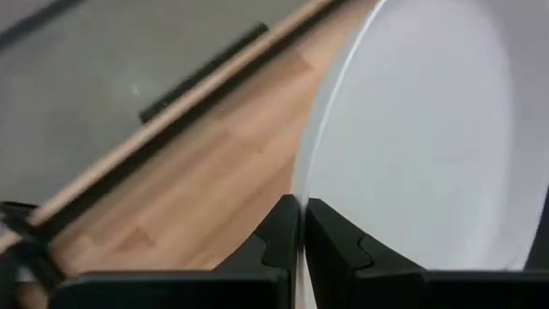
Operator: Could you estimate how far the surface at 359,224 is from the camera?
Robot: 5.1 in
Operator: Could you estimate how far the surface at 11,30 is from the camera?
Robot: 51.9 in
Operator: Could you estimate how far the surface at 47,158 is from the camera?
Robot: 47.4 in
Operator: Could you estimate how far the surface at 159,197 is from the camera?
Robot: 16.0 in
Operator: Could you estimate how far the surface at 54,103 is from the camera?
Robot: 49.6 in
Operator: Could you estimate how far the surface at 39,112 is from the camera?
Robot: 48.9 in
